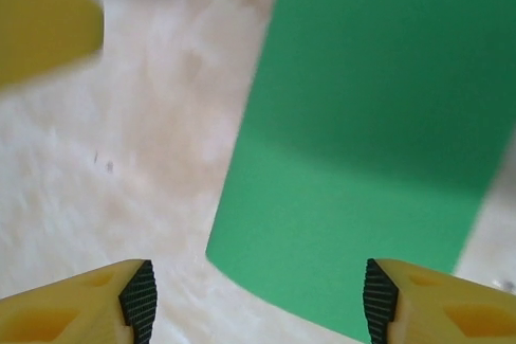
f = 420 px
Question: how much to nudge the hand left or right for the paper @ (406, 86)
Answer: 2.0 inches right

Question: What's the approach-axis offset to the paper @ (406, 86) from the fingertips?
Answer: 2.7 inches

